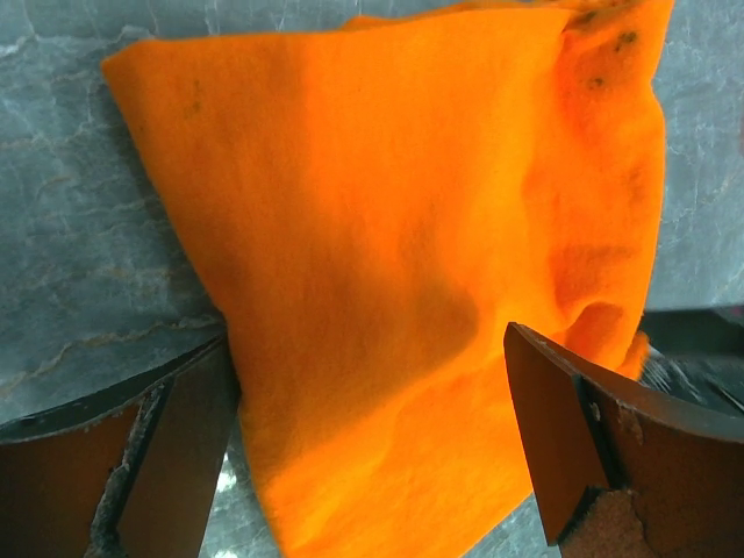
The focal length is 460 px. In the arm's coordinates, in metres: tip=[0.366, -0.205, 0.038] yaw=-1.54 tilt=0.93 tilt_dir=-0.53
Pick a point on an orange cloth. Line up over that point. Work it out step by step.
Orange cloth: pixel (386, 191)
Going straight down, the gripper lands at: (366, 335)
Offset right in the picture: about 0.010 m
Offset up in the picture: about 0.048 m
Picture right, in the arm's axes = (cos(yaw), sin(yaw)) = (cos(-1.54), sin(-1.54)) = (0.031, -1.000)
Picture up, in the arm's axes = (-sin(yaw), cos(yaw)) = (1.000, 0.031)
Move = offset right * picture right + offset up * picture up = 0.010 * (0.031, -1.000) + 0.048 * (1.000, 0.031) = (0.048, -0.009) m
Goal = tip + move = (0.366, -0.205) + (0.048, -0.009) = (0.414, -0.214) m
Distance to move = sqrt(0.048^2 + (-0.009)^2) = 0.049 m
Lined up already (within 0.02 m)? 0.049 >= 0.02, so no
